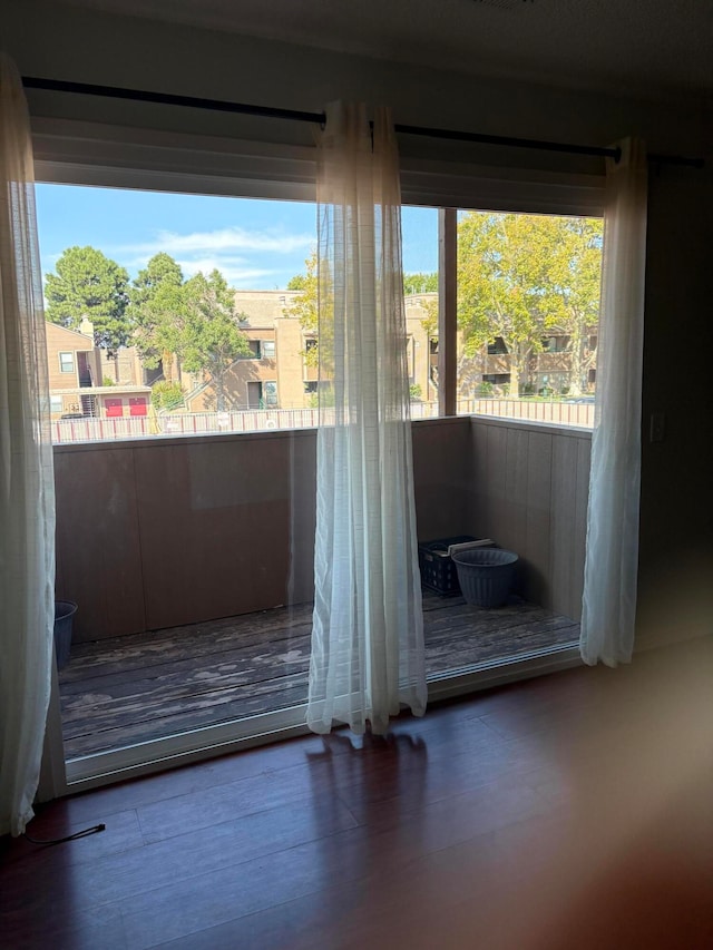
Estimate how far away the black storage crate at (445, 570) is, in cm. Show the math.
Opposite edges: (448, 537), (448, 596)
Real size ~ 26.7 cm
Size in the image = 596 - 537 = 59 px
Focal length ~ 650 px
Depth = focal length * real size / size in the image = 650 * 26.7 / 59 = 294.2 cm
